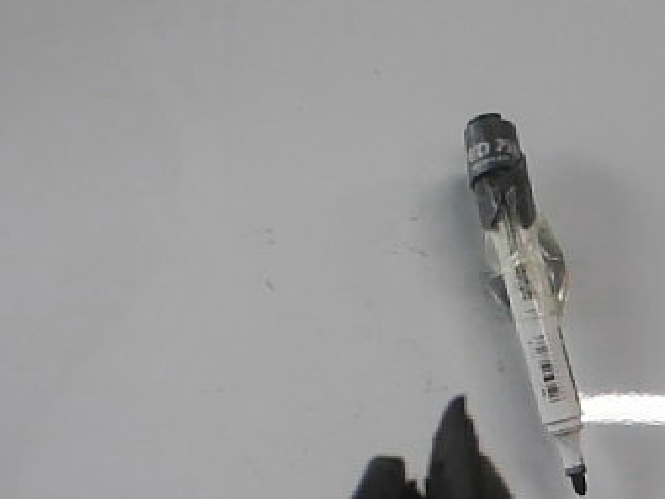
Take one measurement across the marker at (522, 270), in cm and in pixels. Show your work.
True span ≈ 13.7 cm
Edges: (484, 116), (579, 494)
Span in pixels = sqrt((579 - 484)^2 + (494 - 116)^2) = 390 px
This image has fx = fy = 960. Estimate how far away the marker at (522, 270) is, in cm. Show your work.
Depth = focal length * true span / span in pixels = 960 * 13.7 / 390 = 33.7 cm
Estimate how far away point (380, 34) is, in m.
0.382
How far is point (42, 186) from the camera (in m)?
0.376
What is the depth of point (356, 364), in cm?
36.1
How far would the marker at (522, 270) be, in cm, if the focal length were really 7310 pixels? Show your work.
Depth = focal length * true span / span in pixels = 7310 * 13.7 / 390 = 256.8 cm
